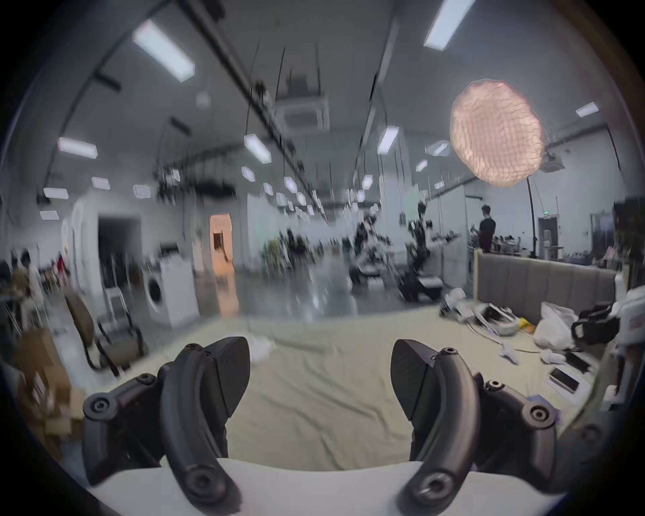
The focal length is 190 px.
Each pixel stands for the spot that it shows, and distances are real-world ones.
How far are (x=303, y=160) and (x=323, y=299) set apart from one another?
20.431ft

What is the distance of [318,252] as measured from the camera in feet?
24.643

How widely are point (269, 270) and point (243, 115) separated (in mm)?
5308

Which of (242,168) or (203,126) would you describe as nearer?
(203,126)

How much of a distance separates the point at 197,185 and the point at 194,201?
4.314 feet

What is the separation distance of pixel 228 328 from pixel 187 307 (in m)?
1.756

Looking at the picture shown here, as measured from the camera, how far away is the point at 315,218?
7434 millimetres

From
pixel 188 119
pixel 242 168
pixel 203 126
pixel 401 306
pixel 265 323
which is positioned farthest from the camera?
pixel 242 168

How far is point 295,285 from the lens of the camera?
473.4 centimetres

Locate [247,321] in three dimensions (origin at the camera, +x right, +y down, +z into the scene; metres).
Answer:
(-0.514, 0.428, 1.197)

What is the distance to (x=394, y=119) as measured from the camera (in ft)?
16.830

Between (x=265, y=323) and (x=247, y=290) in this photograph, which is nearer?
(x=265, y=323)

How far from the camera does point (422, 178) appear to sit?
22.559ft

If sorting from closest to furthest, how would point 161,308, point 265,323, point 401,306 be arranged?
point 265,323 → point 161,308 → point 401,306

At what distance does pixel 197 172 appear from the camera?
20.138 ft

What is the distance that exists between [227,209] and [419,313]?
7701 millimetres

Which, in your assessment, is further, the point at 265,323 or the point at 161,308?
the point at 161,308

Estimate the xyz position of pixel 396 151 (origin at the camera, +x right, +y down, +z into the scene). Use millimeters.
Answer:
(2669, -3871, 5843)

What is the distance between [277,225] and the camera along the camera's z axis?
7.228 metres

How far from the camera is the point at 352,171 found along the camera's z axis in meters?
7.420

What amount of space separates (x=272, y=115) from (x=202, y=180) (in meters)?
4.475

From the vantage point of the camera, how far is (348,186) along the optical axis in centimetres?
748.4

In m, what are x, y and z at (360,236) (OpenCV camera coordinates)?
(0.939, -0.555, 4.658)
